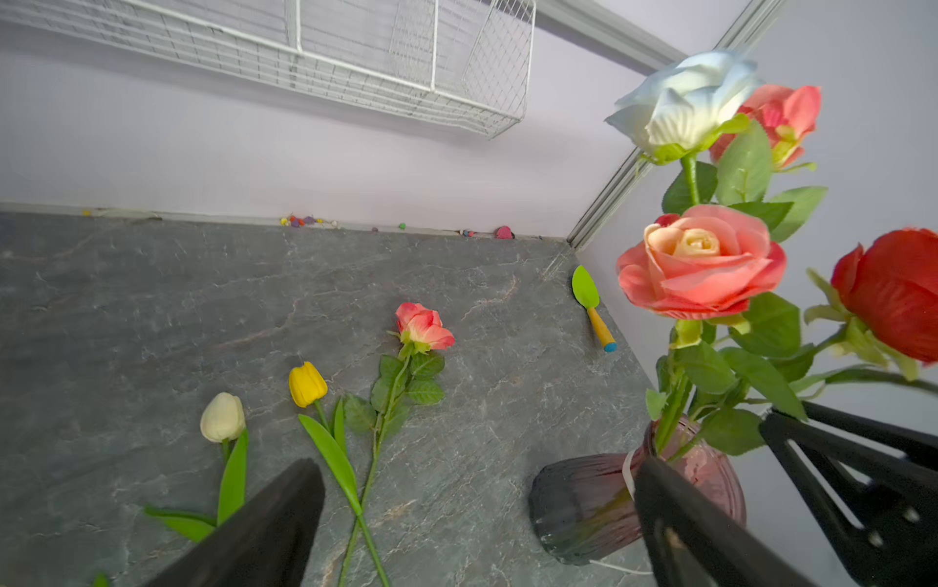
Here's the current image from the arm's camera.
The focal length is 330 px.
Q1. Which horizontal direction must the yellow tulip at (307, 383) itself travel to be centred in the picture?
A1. Right.

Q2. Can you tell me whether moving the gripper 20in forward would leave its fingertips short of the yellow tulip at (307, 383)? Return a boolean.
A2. False

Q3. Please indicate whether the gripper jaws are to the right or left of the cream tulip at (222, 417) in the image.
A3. Right.

